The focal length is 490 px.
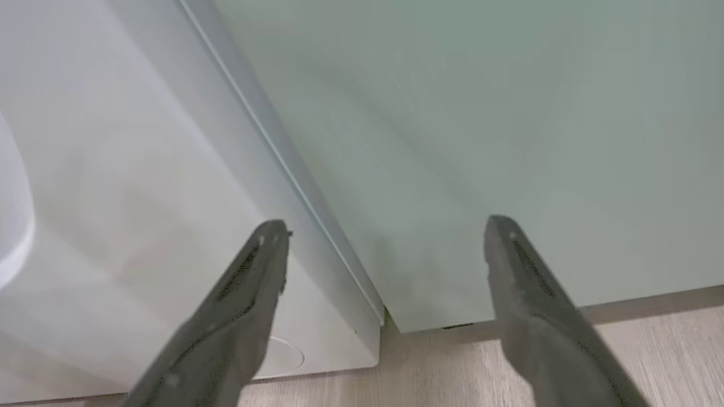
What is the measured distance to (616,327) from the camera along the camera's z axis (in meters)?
0.455

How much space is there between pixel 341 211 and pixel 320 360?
217mm

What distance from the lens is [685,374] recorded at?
0.412 meters

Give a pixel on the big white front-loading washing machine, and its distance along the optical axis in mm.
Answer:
(46, 93), 224 mm

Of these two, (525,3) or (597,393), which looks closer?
(597,393)

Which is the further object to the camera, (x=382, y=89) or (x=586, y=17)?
(x=382, y=89)

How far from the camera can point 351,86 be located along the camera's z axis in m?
0.224

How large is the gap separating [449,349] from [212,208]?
30.2 cm

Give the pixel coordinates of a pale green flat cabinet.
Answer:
(591, 45)

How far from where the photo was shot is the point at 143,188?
0.274m

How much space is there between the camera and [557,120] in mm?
238

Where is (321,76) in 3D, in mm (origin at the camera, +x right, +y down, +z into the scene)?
(-19, -58, 220)

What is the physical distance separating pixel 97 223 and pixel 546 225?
10.96 inches

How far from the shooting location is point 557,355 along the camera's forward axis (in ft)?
0.235

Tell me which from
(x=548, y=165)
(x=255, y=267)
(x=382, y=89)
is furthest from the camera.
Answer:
(x=548, y=165)

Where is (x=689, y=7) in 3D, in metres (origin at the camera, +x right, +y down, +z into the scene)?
(0.138, -0.082, 0.189)

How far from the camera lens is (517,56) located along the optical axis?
210 millimetres

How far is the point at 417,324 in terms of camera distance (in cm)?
40.7

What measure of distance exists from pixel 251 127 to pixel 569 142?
0.171 meters
